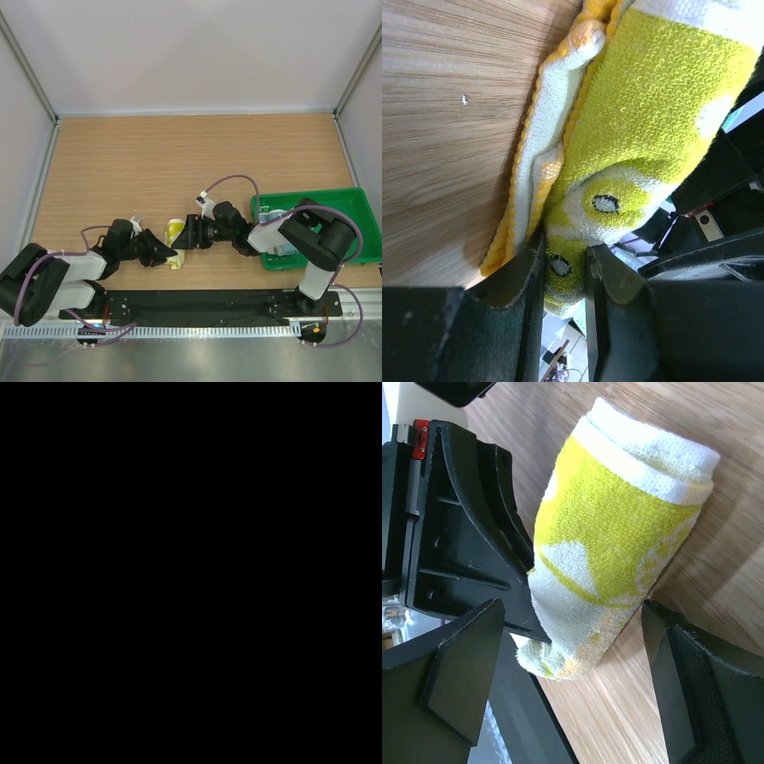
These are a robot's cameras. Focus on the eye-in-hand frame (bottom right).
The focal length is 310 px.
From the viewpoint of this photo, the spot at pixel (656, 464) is 99 mm away.
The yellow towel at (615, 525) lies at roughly 110 mm from the camera.
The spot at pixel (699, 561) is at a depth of 128 mm.
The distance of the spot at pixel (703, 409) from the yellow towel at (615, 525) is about 60 mm.
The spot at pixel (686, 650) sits 94 mm from the camera.
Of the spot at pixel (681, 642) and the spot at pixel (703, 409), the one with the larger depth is the spot at pixel (703, 409).
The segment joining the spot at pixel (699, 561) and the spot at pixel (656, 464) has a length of 48 mm.
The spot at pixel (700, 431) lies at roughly 122 mm from the camera.
